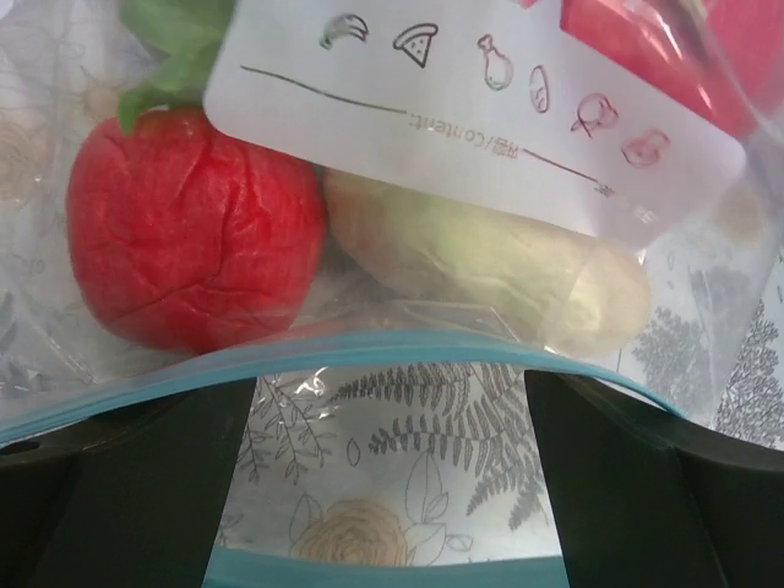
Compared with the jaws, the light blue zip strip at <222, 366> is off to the left.
